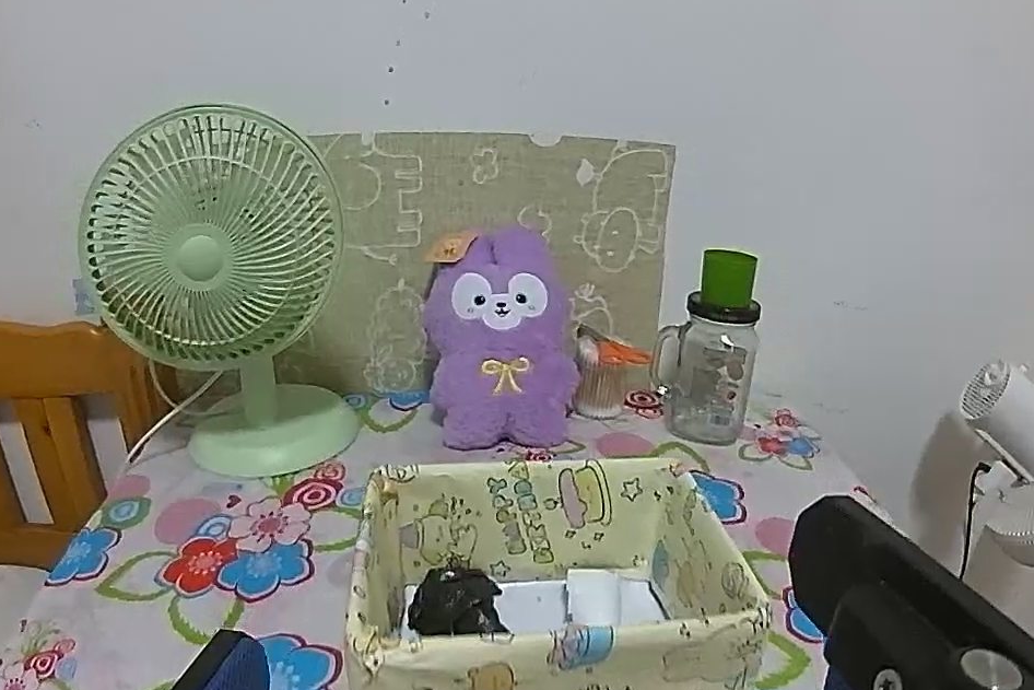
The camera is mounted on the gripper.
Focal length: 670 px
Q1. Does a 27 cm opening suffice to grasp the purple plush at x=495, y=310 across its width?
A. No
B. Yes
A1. B.

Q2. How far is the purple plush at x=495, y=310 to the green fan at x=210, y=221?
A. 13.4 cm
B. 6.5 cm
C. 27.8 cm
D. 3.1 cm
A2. C.

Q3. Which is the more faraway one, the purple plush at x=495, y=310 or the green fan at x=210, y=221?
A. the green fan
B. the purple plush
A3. B.

